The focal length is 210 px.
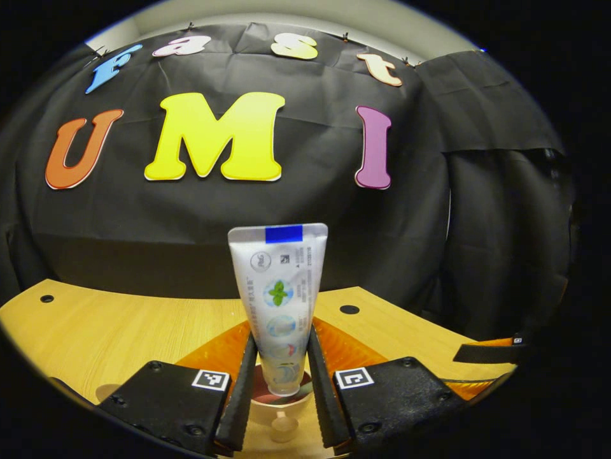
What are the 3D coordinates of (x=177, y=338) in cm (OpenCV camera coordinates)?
(-22.4, 22.4, 26.3)

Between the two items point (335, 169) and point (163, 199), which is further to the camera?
point (335, 169)

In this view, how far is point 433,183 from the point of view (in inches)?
30.21

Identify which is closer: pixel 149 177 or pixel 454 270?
pixel 149 177

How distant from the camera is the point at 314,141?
0.523 m

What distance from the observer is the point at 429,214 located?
755 mm

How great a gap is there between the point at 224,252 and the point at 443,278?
2.974 feet

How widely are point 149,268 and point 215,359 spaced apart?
0.433m

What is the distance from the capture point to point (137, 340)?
211 millimetres

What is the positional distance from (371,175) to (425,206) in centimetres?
33.9

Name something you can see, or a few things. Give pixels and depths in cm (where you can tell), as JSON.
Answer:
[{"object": "toothpaste", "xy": [279, 306], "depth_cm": 9.2}, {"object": "cup", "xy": [279, 408]}]

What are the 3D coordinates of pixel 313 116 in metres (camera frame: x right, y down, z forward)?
(0.033, -0.385, 0.525)

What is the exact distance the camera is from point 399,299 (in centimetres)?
71.5

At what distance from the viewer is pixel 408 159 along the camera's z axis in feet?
2.262

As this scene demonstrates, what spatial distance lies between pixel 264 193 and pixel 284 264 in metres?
0.429

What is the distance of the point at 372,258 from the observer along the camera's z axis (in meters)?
0.632

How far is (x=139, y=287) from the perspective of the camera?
0.359 m

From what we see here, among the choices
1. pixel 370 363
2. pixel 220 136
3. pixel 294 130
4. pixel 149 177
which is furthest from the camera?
pixel 294 130
